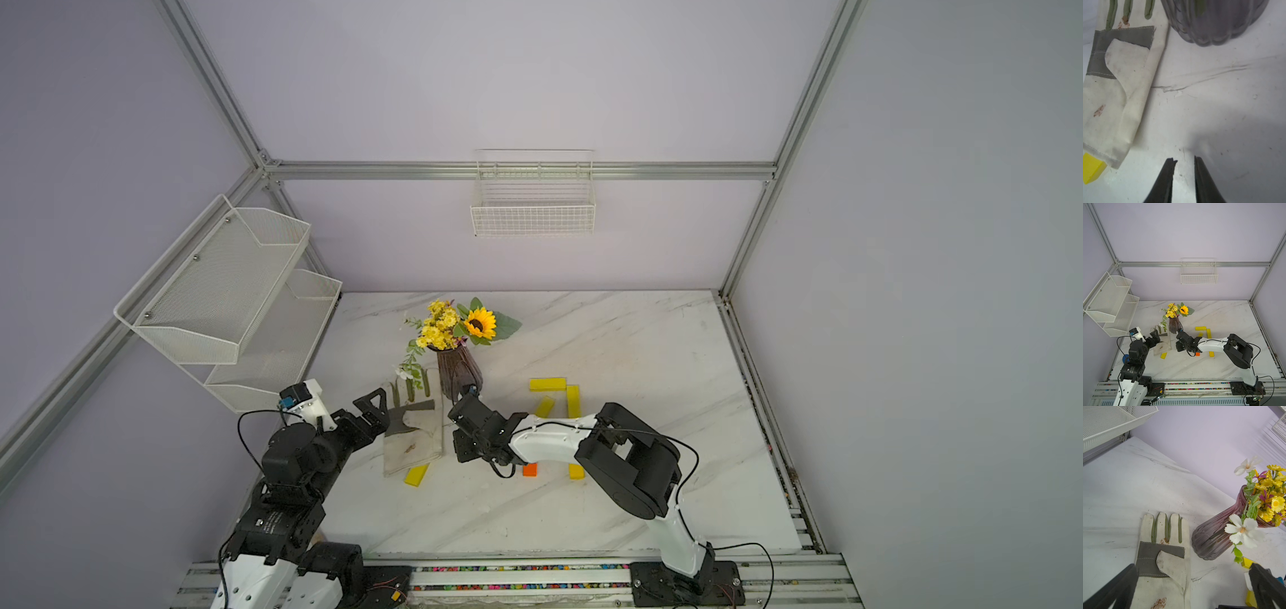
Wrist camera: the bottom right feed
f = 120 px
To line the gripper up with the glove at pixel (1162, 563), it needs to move 79 mm to the left.
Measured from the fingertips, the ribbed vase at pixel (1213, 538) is 213 mm away.
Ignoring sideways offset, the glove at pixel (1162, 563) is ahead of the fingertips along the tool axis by 125 mm.
